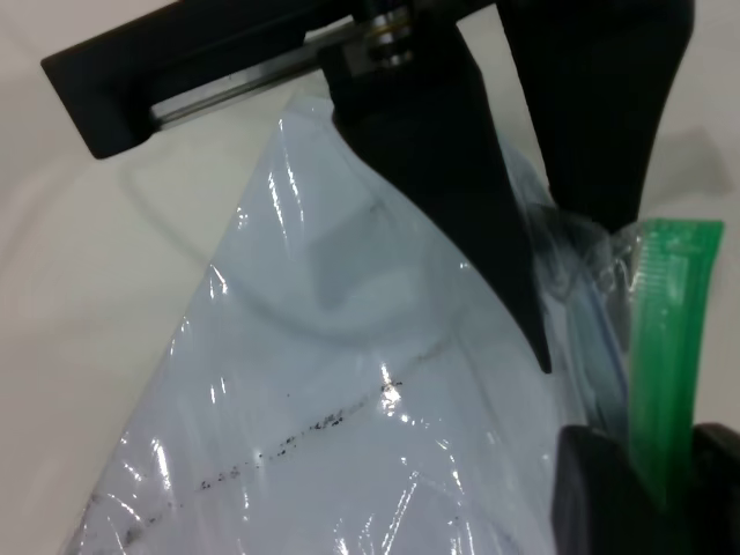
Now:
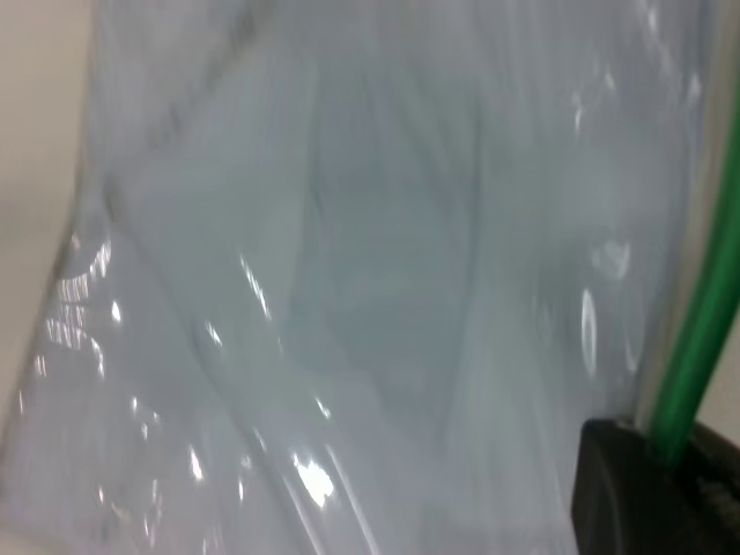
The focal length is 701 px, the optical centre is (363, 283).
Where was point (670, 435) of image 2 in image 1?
on the gripper
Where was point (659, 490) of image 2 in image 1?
on the gripper
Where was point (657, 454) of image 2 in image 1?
on the gripper
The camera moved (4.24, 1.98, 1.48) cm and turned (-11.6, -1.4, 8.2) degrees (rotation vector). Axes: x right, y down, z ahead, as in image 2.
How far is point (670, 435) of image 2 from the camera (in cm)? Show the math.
In image 1: it moves with the camera, so can't triangulate
Estimated depth ~ 11.7 cm
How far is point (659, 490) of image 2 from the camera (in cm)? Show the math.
In image 1: it moves with the camera, so can't triangulate
Estimated depth ~ 10.0 cm
